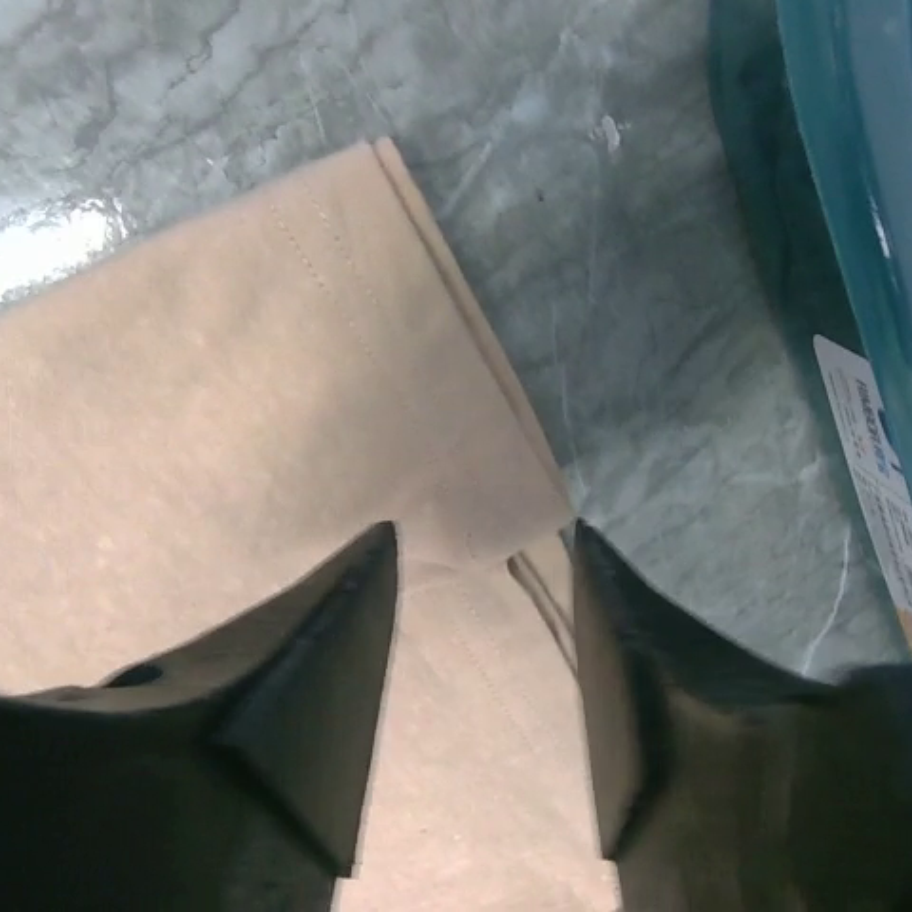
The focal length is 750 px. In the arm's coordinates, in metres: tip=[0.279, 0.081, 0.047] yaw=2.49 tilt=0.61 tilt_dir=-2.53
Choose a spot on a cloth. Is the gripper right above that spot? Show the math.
Cloth: at (120, 460)
Where the gripper would land: (457, 484)
Gap right in the image ~ -0.075 m
Gap up in the image ~ 0.012 m
Image right, in the arm's axes = (cos(yaw), sin(yaw)) = (cos(2.49), sin(2.49)) = (-0.795, 0.606)
Image up, in the arm's axes = (-sin(yaw), cos(yaw)) = (-0.606, -0.795)
Move = gap right * image right + gap up * image up = -0.075 * (-0.795, 0.606) + 0.012 * (-0.606, -0.795) = (0.052, -0.055) m
Goal = tip + move = (0.279, 0.081) + (0.052, -0.055) = (0.331, 0.026) m
Length of the move = sqrt(0.052**2 + (-0.055)**2) = 0.076 m
Lined up (within 0.02 m)? 0.076 >= 0.02, so no
